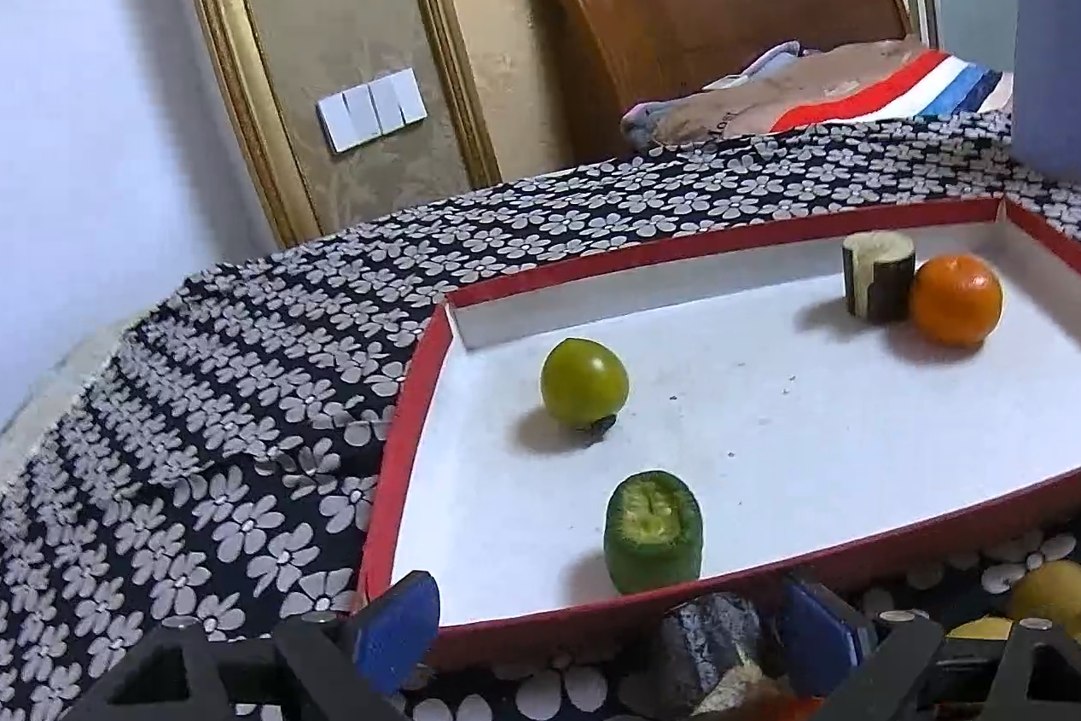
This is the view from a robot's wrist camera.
Prompt: If the photo were a map with north at the top, would the green cucumber chunk at x=654, y=532 be north of the orange at x=955, y=298?
Response: no

Prompt: If this photo were turned upside down, which would then appear lower in it: the green round fruit at x=584, y=383 or the green cucumber chunk at x=654, y=532?
Response: the green round fruit

Prompt: Trimming the picture from its right side, which would disappear sooner: the dark striped chunk at x=878, y=276 or the green round fruit at x=584, y=383?
Response: the dark striped chunk

Prompt: To centre the dark striped chunk at x=878, y=276 in the shot, which way should the camera pan, left or right?
Response: right

Prompt: Is the green round fruit at x=584, y=383's center x pixel coordinate greater than the orange at x=955, y=298's?
Response: no

